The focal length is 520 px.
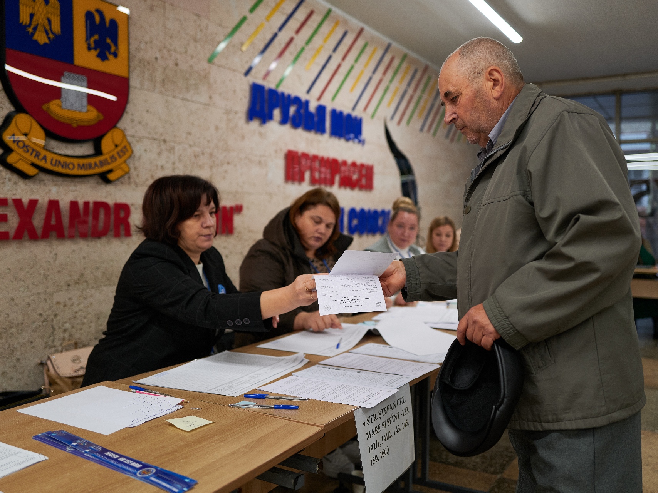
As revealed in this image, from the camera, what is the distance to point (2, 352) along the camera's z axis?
2.79 metres

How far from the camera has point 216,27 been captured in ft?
13.1

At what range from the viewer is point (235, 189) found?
423cm

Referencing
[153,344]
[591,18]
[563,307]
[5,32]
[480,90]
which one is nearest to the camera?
[563,307]

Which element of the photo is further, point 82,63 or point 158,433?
point 82,63

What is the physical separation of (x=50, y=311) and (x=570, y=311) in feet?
9.28

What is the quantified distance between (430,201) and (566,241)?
6.48 metres

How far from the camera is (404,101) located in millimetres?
6786

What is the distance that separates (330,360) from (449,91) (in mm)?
1068

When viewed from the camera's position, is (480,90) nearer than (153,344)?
Yes

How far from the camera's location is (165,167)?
142 inches

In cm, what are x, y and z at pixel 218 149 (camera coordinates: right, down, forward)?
(-86, -76, 404)

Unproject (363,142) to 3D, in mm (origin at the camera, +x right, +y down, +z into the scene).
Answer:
(389, -1187, 5896)

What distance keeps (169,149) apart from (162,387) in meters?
2.37

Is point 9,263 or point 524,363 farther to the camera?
point 9,263

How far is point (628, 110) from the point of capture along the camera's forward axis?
8310 millimetres

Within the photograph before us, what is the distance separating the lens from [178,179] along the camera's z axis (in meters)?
2.25

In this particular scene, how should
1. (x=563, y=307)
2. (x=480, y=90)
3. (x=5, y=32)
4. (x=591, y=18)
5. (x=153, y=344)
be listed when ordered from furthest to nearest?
(x=591, y=18)
(x=5, y=32)
(x=153, y=344)
(x=480, y=90)
(x=563, y=307)

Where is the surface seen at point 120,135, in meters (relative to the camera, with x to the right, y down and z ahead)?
(-1.32, -0.71, 3.30)

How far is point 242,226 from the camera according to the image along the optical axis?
14.1ft

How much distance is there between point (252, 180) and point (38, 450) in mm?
3395

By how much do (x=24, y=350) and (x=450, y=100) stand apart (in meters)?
2.66

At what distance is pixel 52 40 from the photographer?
9.59 ft
